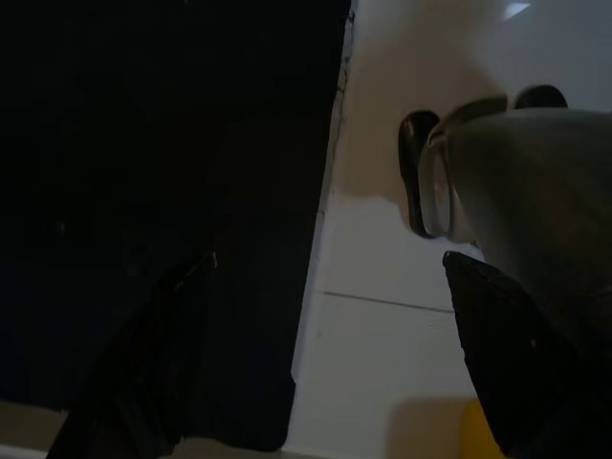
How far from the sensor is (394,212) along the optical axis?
23.24 inches

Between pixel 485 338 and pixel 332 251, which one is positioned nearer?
pixel 485 338

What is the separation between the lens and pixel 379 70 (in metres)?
0.55

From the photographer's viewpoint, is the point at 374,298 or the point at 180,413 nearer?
the point at 180,413

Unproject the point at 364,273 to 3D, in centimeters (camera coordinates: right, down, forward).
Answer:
(8.5, 7.3, 61.1)

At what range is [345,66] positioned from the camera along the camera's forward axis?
55.0cm

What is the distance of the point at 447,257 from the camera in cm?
10.8

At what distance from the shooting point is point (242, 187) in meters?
0.55

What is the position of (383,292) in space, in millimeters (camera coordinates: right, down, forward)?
(116, 104, 617)

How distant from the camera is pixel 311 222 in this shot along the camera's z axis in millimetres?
581

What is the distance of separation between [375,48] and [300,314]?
407 millimetres

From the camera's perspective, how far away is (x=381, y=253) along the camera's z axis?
1.985 feet

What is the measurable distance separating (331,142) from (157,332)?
50.8cm

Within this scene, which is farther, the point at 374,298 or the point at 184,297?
the point at 374,298

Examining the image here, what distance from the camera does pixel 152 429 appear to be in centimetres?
7.4

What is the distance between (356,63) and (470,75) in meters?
0.16

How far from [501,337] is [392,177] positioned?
20.12 inches

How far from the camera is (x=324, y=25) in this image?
1.748 feet

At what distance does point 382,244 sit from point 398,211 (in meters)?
0.06

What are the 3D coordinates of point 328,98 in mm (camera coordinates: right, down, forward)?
(25, -181, 546)

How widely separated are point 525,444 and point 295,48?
538 mm
